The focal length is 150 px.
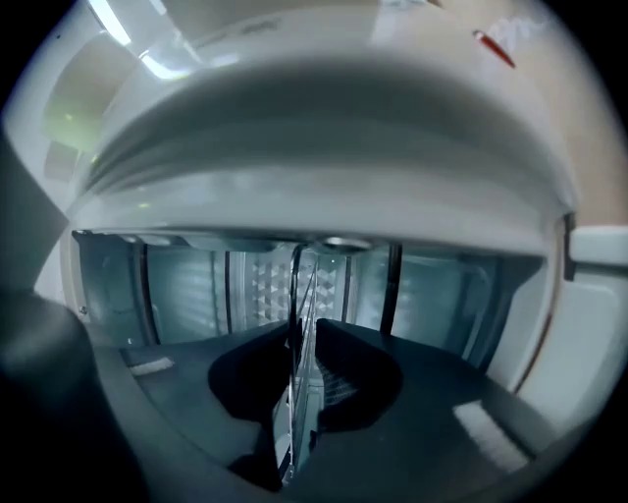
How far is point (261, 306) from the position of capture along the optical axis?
10.21 inches

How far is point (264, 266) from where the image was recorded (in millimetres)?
259

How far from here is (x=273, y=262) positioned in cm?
25.9

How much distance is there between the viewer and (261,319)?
260 millimetres

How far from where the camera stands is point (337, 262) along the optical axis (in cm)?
25.4

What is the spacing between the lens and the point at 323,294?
0.256 m

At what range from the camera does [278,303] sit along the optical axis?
261mm

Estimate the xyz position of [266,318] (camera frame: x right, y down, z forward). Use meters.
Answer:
(-0.086, 0.134, 0.260)

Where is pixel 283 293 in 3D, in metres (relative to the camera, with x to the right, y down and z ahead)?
(-0.053, 0.082, 0.262)

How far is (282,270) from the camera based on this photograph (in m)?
0.260

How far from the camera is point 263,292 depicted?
0.851 ft

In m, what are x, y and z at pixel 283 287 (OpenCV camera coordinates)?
(-0.052, 0.071, 0.261)
